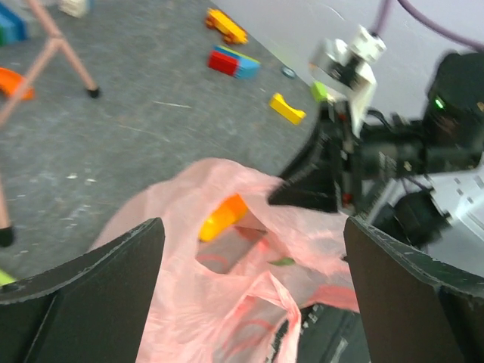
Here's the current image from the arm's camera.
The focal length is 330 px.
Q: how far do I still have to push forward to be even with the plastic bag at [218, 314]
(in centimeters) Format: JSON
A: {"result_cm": 2.7}
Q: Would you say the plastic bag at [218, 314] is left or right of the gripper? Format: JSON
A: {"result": "left"}
